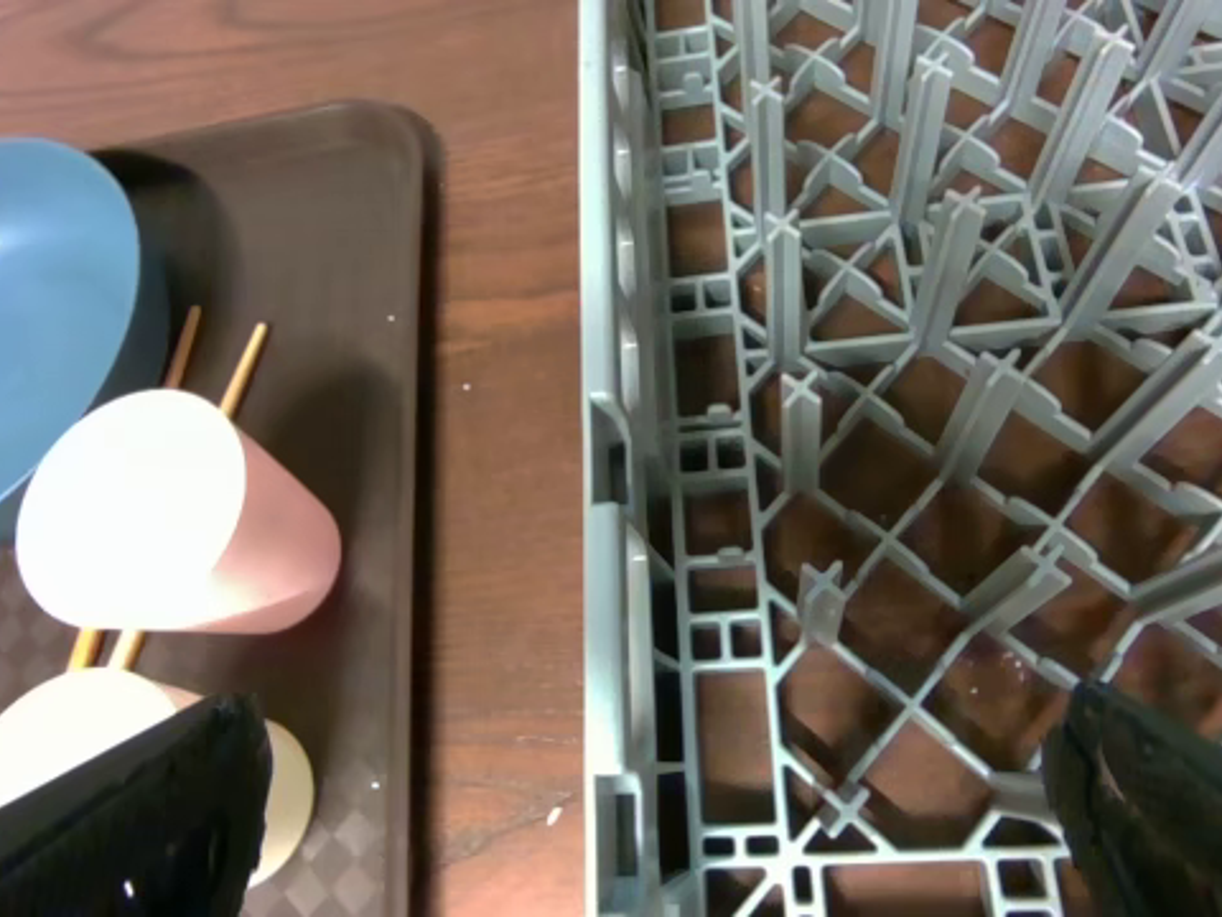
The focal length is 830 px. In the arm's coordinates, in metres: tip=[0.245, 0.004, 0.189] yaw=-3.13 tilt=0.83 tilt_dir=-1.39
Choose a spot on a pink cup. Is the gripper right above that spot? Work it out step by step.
Pink cup: at (176, 538)
Spot straight below the gripper: (752, 782)
Gap right in the picture ≈ -0.164 m
Gap up in the picture ≈ 0.066 m
Picture right, in the arm's axes = (cos(yaw), sin(yaw)) = (cos(-3.13), sin(-3.13)) = (-1.000, -0.012)
Picture up, in the arm's axes = (-sin(yaw), cos(yaw)) = (0.012, -1.000)
Move = gap right * picture right + gap up * picture up = -0.164 * (-1.000, -0.012) + 0.066 * (0.012, -1.000) = (0.165, -0.064) m
Goal = tip + move = (0.245, 0.004) + (0.165, -0.064) = (0.410, -0.060) m
Length of the move = sqrt(0.165^2 + (-0.064)^2) = 0.177 m
Lined up (within 0.02 m)? 0.177 >= 0.02, so no
